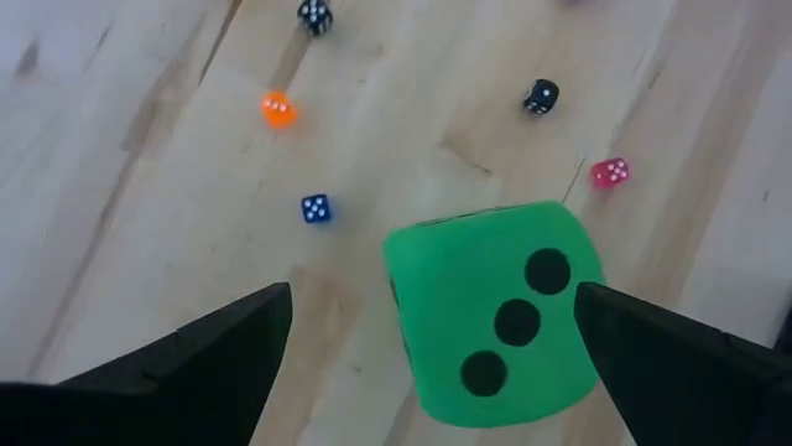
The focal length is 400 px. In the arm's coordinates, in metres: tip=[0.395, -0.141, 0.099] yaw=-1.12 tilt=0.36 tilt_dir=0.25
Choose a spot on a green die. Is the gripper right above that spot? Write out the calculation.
Green die: at (496, 309)
Going straight down, the gripper lands at: (420, 280)
Error right in the picture ≈ 0.027 m
Error up in the picture ≈ -0.009 m
Picture right, in the arm's axes = (cos(yaw), sin(yaw)) = (cos(-1.12), sin(-1.12)) = (0.436, -0.900)
Picture up, in the arm's axes = (-sin(yaw), cos(yaw)) = (0.900, 0.436)
Move = error right * picture right + error up * picture up = 0.027 * (0.436, -0.900) + (-0.009) * (0.900, 0.436) = (0.004, -0.028) m
Target = tip + move = (0.395, -0.141) + (0.004, -0.028) = (0.399, -0.169) m
Length of the move = sqrt(0.004^2 + (-0.028)^2) = 0.028 m
Lined up (within 0.02 m)? 0.028 >= 0.02, so no
